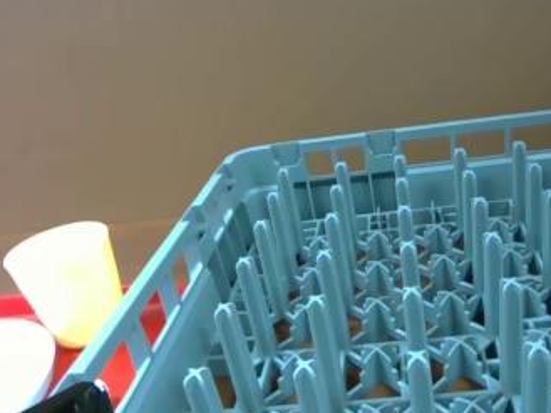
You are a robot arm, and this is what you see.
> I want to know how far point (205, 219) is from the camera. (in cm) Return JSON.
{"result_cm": 43.5}
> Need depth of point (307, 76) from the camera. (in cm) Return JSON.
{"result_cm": 59.5}
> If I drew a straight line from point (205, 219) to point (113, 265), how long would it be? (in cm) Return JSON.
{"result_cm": 8.2}
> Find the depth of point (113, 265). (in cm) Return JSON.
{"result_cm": 45.2}
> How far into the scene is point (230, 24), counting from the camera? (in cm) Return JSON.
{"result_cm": 59.1}
